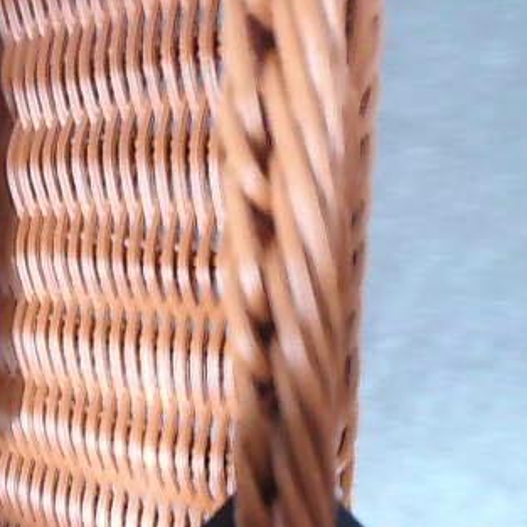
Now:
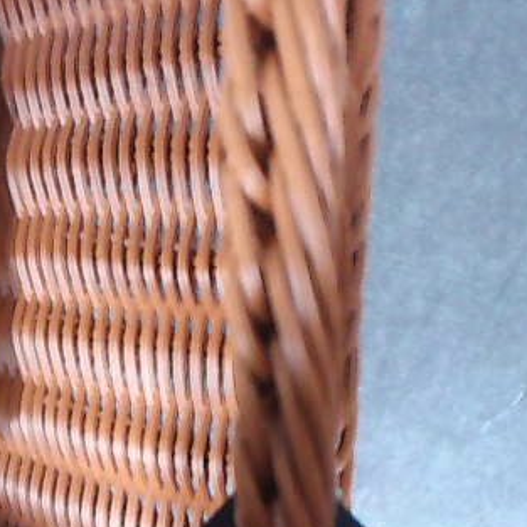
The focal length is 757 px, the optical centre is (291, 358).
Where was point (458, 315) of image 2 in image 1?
[521, 362]
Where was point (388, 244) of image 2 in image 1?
[453, 287]
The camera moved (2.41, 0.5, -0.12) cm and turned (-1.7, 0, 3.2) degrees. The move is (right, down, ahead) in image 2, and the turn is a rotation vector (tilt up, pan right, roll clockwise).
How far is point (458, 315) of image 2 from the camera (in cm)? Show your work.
Same point in image 1: (521, 362)
Lens distortion: small
With the camera's turn undone = (521, 362) rotated by (1.7, 0, -3.2) degrees = (520, 327)
Shift in x = 520 - 458 = 62 px
Pixels from centre = 520 - 291 = 229 px
Depth = (focal length * move right - pixels from centre * move ahead) / shift = (757 * 2.41 - 229 * (-0.12)) / 62 = (1824.37 - (-27.48)) / 62 = 1851.85 / 62 = 29.9 cm
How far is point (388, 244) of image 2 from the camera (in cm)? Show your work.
Same point in image 1: (453, 287)
Lens distortion: small
With the camera's turn undone = (453, 287) rotated by (1.7, 0, -3.2) degrees = (449, 255)
Shift in x = 449 - 388 = 61 px
Pixels from centre = 449 - 291 = 158 px
Depth = (focal length * move right - pixels from centre * move ahead) / shift = (757 * 2.41 - 158 * (-0.12)) / 61 = (1824.37 - (-18.96)) / 61 = 1843.33 / 61 = 30.2 cm
